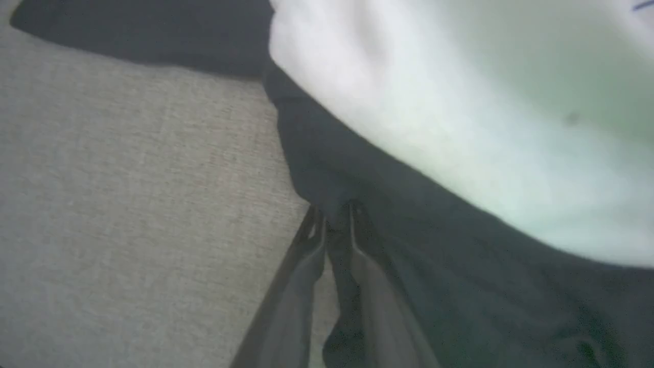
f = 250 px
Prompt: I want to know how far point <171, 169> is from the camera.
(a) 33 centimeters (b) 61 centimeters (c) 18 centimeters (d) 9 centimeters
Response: (d)

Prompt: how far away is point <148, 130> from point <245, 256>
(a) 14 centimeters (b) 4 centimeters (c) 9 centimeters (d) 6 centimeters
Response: (d)

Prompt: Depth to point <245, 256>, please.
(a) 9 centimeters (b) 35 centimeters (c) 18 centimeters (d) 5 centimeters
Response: (a)

